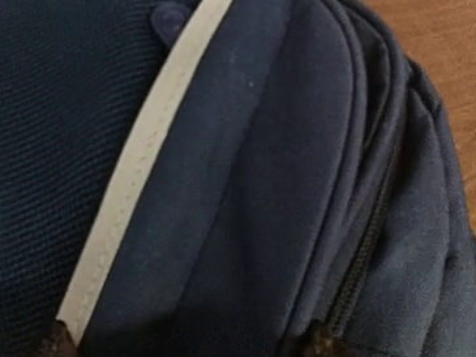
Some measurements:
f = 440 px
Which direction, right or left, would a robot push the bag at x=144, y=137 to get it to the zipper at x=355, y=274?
Right.
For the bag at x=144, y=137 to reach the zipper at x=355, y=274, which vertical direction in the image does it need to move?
Down.
